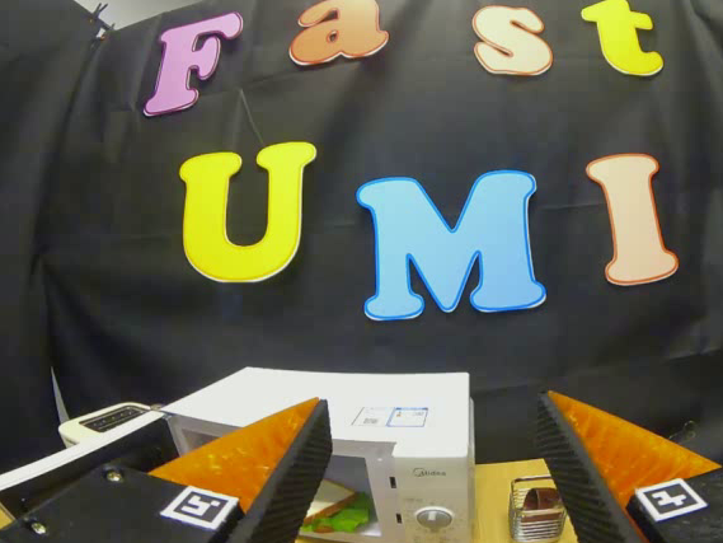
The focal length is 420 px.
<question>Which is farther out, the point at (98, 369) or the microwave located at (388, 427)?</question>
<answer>The point at (98, 369)</answer>
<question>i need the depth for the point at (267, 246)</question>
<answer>79.4 cm</answer>
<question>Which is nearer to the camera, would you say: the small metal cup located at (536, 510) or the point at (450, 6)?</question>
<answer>The small metal cup located at (536, 510)</answer>
